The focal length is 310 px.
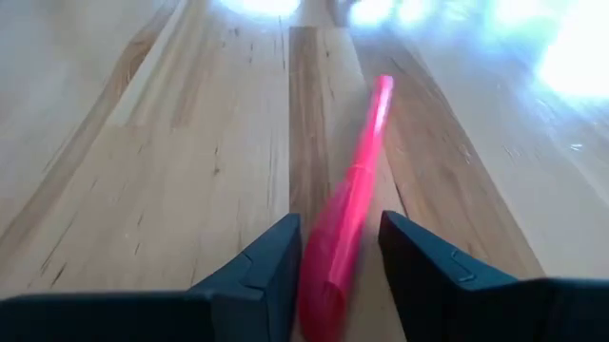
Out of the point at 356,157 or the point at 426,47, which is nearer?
the point at 356,157

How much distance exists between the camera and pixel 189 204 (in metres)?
0.10

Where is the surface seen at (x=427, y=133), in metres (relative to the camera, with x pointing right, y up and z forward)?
(0.046, 0.016, 0.121)

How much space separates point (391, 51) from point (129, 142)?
128mm

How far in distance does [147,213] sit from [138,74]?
2.88 inches

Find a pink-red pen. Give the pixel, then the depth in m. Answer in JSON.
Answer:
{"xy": [354, 194], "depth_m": 0.097}

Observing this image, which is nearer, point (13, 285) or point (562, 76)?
point (13, 285)

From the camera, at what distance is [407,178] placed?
0.11 metres

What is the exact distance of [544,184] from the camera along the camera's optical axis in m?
0.11

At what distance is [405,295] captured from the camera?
74mm

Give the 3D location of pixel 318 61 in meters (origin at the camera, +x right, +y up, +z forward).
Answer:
(0.004, 0.054, 0.150)

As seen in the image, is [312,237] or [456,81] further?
[456,81]

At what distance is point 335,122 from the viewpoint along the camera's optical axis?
0.404 feet

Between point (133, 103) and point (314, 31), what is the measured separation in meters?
0.10

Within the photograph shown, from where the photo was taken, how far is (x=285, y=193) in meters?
0.10

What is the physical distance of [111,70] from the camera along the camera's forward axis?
0.13m

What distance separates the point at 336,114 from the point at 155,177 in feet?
0.23

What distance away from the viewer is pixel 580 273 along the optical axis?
0.09 metres
